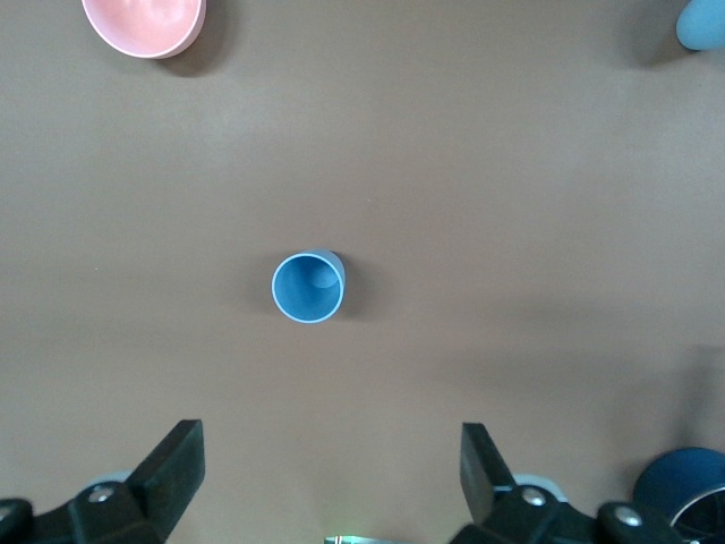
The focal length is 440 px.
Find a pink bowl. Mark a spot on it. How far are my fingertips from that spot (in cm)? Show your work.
Where the fingertips would meet: pixel (336, 433), depth ≈ 16.4 cm
Pink bowl: pixel (144, 24), depth ≈ 51.6 cm
Ahead = object depth − fingertip depth = 51.6 − 16.4 = 35.2 cm
Right of the fingertips ≈ -25.2 cm
Down from the fingertips ≈ -35.6 cm
Straight-line distance = √(ahead² + right² + down²) = √(35.2² + (-25.2)² + (-35.6)²) = 56.0 cm
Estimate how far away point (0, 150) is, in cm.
57.4
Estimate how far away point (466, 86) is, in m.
0.526
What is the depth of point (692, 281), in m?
0.560
